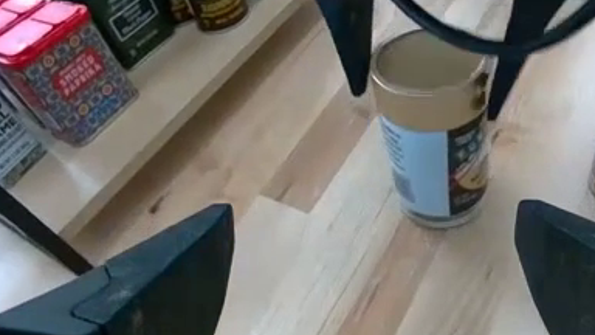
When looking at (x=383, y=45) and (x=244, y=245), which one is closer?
(x=383, y=45)

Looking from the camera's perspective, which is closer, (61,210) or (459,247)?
(459,247)

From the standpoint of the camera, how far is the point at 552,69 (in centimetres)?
36.8

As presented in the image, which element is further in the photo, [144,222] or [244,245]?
[144,222]

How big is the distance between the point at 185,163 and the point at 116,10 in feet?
0.439

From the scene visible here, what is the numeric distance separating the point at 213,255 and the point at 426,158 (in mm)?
186

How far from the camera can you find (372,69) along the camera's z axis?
0.245 meters

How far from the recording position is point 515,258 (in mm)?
281

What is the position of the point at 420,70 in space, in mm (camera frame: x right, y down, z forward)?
(65, -51, 257)

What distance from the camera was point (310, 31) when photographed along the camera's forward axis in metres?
0.483

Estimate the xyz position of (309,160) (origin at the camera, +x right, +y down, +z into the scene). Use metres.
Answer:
(0.009, -0.006, 0.373)

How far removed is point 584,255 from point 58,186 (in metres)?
0.349

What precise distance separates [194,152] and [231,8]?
127 mm

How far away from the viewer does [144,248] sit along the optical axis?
0.084 metres

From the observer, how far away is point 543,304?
3.73 inches

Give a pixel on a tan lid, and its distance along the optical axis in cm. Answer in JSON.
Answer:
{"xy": [433, 126], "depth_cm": 24.0}

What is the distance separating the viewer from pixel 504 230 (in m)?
0.294

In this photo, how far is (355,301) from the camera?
0.956 ft
